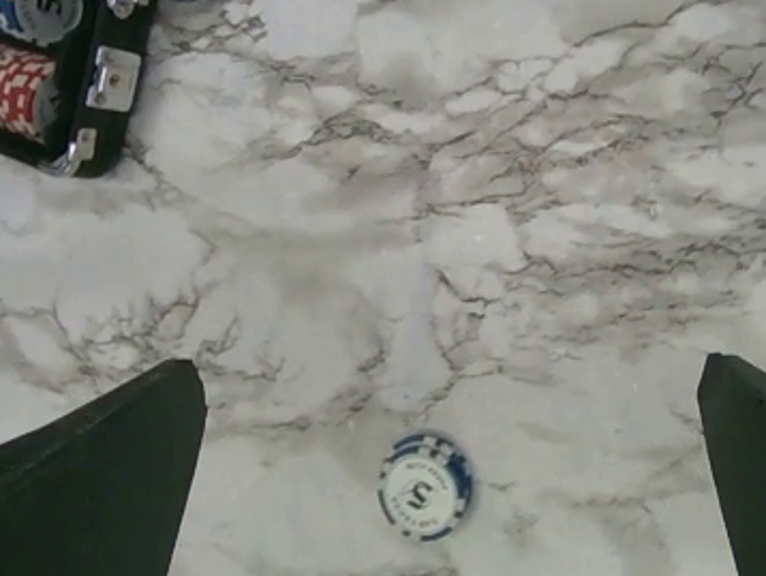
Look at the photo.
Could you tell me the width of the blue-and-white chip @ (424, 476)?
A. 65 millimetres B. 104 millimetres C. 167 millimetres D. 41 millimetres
D
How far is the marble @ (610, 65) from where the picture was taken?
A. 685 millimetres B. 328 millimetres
B
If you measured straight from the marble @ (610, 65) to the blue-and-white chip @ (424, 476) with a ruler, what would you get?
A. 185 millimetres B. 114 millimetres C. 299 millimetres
A
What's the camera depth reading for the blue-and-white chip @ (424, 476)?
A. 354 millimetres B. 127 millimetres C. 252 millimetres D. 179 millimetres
A
